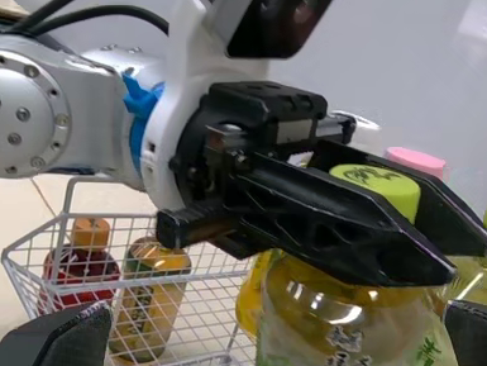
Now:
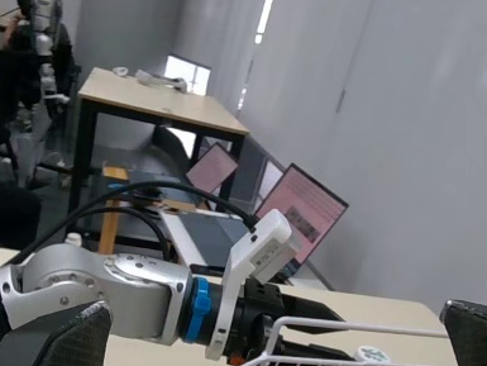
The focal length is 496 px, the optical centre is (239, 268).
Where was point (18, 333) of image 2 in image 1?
on the gripper
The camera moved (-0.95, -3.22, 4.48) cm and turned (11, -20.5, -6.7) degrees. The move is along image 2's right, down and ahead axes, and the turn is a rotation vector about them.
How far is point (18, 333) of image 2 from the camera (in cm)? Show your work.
Match in image 1: it moves with the camera, so can't triangulate
Depth ≈ 7.7 cm
